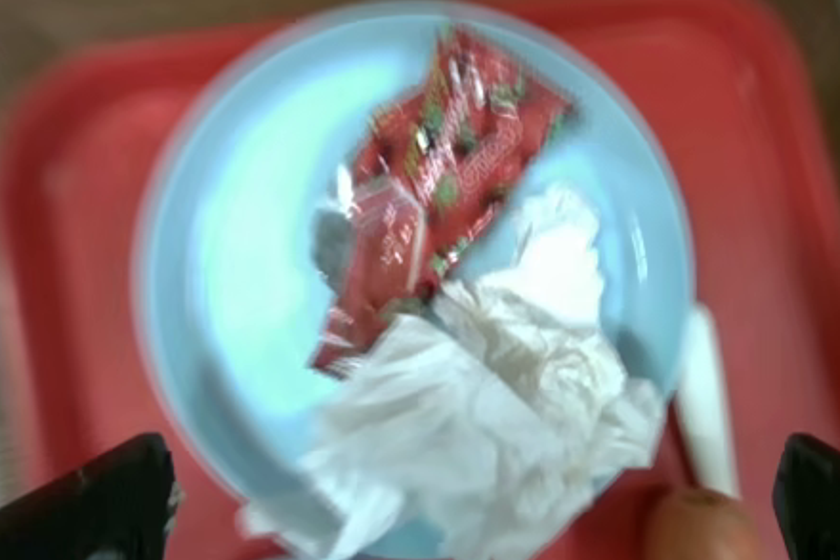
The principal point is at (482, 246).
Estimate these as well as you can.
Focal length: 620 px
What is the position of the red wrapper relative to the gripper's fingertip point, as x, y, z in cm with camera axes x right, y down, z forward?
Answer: (-0.8, -7.2, 12.5)
